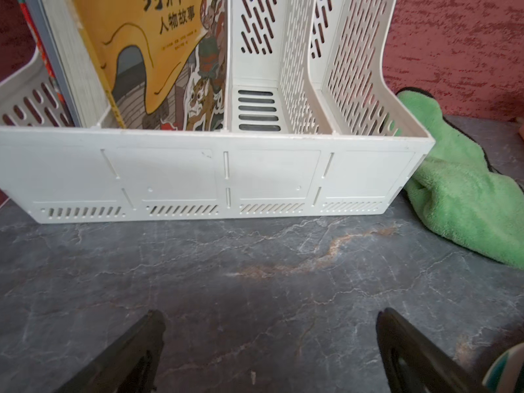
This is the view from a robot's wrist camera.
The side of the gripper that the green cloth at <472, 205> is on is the right.
